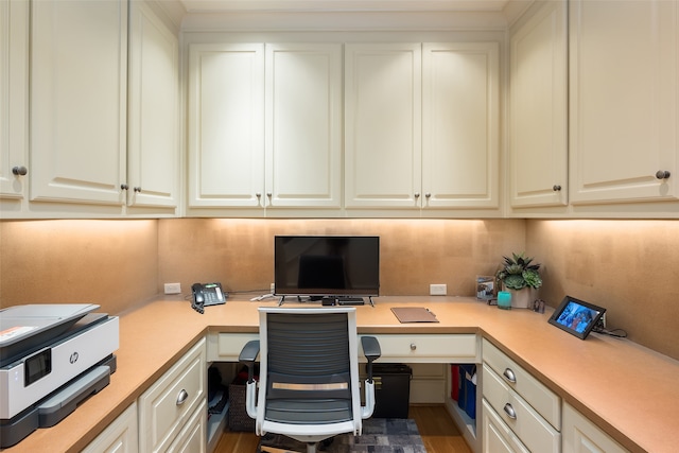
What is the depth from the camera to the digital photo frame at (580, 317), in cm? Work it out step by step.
Opposite edges: (558, 306), (596, 324)
True size across the line of sight ≈ 21.7 cm
Size in pixels = √((596 - 558)² + (324 - 306)²) = 42 px
Focal length ≈ 310 px
Distance = focal length × true size / size in pixels = 310 × 21.7 / 42 = 160.2 cm
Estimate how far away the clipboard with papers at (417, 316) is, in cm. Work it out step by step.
Opposite edges: (394, 315), (435, 315)
True size across the line of sight ≈ 24.9 cm
Size in pixels = 435 - 394 = 41 px
Distance = focal length × true size / size in pixels = 310 × 24.9 / 41 = 188.3 cm
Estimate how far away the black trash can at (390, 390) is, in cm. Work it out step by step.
Opposite edges: (392, 363), (392, 418)
True size across the line of sight ≈ 39.9 cm
Size in pixels = 418 - 363 = 55 px
Distance = focal length × true size / size in pixels = 310 × 39.9 / 55 = 224.9 cm
